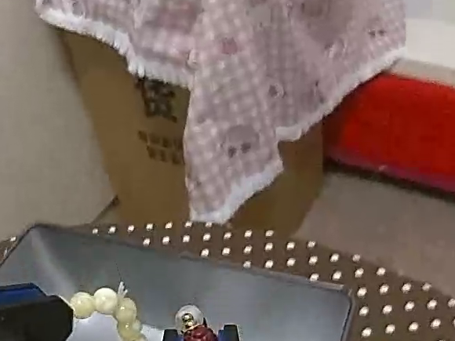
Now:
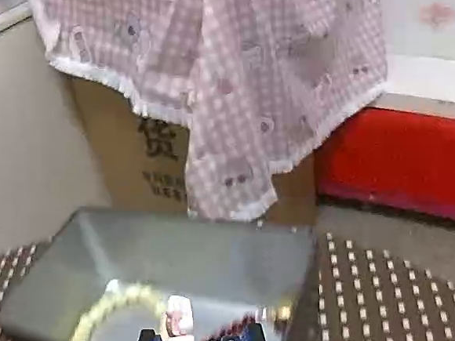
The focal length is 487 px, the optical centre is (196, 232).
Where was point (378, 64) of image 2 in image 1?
[396, 28]
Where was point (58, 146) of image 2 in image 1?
[49, 105]
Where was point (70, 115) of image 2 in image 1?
[62, 71]
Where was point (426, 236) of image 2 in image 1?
[436, 211]
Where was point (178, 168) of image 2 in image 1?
[176, 132]
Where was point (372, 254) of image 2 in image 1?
[408, 286]
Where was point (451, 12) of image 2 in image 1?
out of view
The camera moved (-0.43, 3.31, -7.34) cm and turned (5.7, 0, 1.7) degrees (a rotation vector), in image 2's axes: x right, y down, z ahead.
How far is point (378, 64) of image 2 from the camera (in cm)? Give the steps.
Same point in image 1: (396, 28)
Lens distortion: too large to triangulate
Depth by eye: about 115.2 cm
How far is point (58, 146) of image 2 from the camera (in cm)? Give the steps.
Same point in image 1: (49, 105)
Lens distortion: too large to triangulate
Depth by eye: about 110.2 cm
